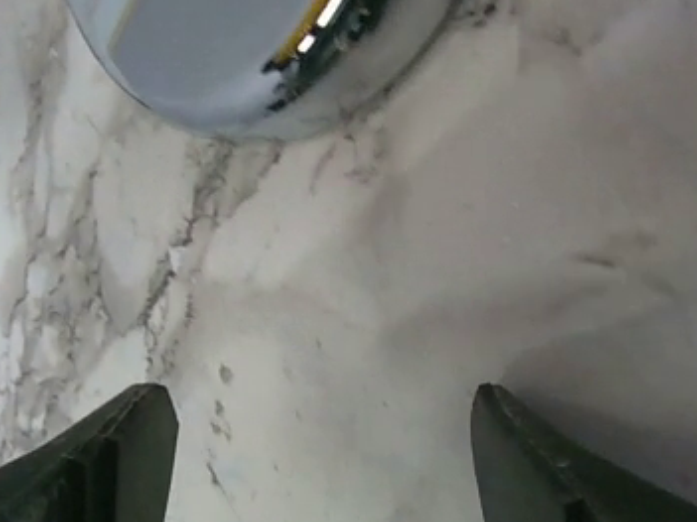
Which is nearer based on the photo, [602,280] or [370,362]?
[602,280]

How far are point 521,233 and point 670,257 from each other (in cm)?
2.8

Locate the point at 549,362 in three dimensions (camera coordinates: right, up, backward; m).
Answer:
(0.036, -0.018, -0.140)

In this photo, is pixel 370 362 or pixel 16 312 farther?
pixel 16 312

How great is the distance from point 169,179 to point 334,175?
0.069m

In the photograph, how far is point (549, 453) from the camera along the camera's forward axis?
0.102 m

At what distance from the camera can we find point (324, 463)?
0.191m

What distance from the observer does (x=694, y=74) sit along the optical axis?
0.378ft

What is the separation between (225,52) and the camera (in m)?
0.156

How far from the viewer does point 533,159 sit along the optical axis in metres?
0.137

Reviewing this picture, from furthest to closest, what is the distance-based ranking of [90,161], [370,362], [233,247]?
[90,161], [233,247], [370,362]

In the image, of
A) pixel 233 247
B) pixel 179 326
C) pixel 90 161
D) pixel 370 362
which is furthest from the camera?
pixel 90 161

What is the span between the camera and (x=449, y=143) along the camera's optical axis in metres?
0.149

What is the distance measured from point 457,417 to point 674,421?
1.80 inches

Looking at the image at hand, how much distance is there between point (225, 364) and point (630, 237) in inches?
4.94

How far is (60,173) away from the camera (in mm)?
273

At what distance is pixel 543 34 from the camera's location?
13.2cm

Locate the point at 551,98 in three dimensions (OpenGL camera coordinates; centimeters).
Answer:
(3.4, 2.7, -13.3)

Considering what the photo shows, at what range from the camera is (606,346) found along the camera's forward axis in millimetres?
132

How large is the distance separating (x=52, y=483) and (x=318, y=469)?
107mm

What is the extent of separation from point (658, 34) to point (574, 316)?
0.155 feet

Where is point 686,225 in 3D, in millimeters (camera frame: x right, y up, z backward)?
(52, 5, -119)

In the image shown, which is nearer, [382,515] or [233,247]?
[382,515]
